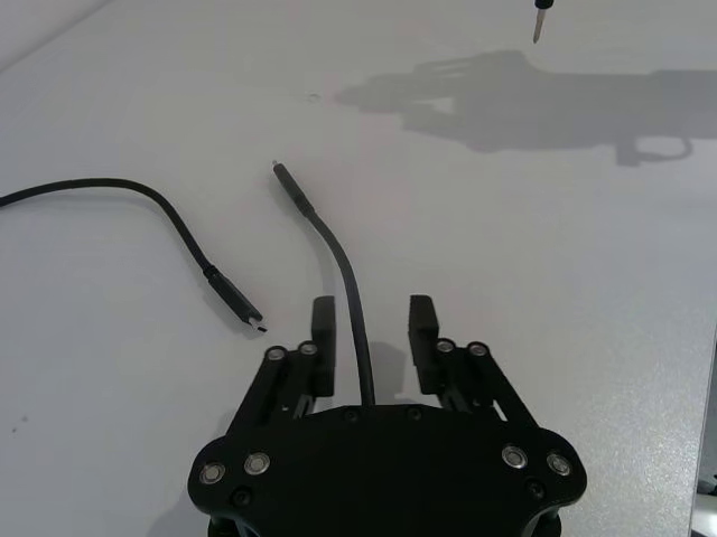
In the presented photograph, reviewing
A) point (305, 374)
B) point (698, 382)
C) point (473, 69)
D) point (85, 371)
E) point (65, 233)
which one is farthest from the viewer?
point (473, 69)

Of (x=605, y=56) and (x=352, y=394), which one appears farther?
(x=605, y=56)

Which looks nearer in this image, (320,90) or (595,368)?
(595,368)

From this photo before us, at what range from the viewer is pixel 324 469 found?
0.095 metres

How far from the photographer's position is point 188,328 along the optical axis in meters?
0.211

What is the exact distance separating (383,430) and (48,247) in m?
0.241

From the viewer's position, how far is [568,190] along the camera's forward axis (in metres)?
0.229

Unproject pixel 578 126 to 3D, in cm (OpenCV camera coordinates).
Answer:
(13.0, -8.4, 25.7)

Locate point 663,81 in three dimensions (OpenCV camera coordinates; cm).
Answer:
(19.1, -11.8, 27.2)

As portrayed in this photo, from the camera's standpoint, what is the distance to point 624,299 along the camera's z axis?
190 millimetres

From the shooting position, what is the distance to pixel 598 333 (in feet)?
0.598

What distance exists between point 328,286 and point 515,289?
0.286 feet

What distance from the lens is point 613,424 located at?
161mm

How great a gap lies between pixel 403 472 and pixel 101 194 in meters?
0.265

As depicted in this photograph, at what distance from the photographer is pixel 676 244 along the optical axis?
0.202 metres

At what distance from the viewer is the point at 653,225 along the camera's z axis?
210mm

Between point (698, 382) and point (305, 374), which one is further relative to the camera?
point (698, 382)

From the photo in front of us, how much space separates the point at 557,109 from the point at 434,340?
0.197 m

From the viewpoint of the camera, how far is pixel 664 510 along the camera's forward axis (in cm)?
14.5

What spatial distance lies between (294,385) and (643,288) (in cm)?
15.9

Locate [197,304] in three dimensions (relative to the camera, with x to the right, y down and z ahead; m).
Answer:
(-0.079, 0.017, 0.218)

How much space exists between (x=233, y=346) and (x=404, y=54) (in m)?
0.250

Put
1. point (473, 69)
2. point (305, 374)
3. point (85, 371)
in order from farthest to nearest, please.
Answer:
point (473, 69)
point (85, 371)
point (305, 374)
